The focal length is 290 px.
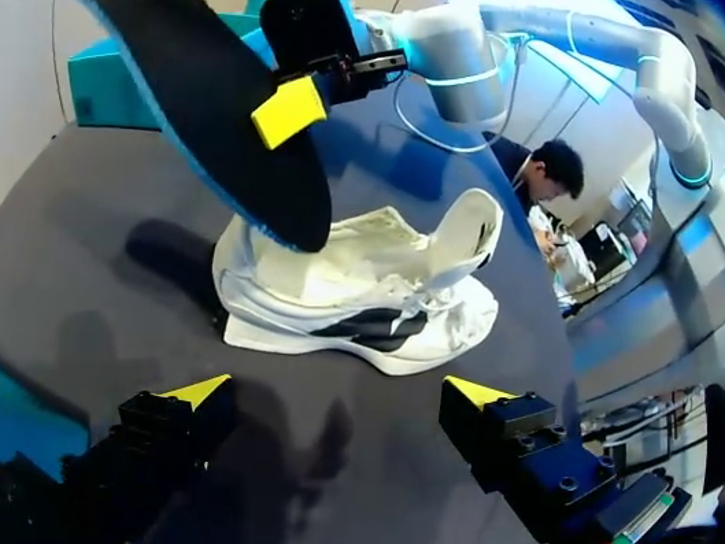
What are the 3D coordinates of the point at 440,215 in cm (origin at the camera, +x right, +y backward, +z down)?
(12.5, -44.4, -8.9)

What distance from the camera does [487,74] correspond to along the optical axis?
23.8cm

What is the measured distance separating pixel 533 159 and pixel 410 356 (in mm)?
1079

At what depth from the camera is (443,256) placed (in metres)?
0.216

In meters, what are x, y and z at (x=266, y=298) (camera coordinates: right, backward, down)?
(-0.063, -0.184, 0.017)

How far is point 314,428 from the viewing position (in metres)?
0.221

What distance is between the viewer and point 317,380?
245 millimetres

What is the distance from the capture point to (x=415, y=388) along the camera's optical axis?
275 mm

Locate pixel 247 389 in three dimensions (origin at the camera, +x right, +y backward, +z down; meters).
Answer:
(-0.096, -0.217, 0.100)

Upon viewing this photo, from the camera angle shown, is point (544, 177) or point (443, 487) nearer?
point (443, 487)

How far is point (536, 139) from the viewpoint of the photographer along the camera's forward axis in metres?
1.803

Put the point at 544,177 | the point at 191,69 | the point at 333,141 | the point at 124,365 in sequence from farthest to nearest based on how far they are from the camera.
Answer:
the point at 544,177
the point at 333,141
the point at 124,365
the point at 191,69

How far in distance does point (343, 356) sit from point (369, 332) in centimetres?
6.3

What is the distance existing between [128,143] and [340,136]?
0.360 m

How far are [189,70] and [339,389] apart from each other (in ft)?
0.840

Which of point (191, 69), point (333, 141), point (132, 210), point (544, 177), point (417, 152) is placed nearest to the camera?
point (191, 69)

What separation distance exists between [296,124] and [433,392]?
0.272 metres

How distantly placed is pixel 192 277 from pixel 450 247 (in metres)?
0.235

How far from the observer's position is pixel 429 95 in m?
0.833

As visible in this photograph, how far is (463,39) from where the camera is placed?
210 millimetres

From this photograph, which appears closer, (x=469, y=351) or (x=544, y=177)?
(x=469, y=351)

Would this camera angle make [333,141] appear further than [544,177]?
No

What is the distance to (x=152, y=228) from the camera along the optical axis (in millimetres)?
255
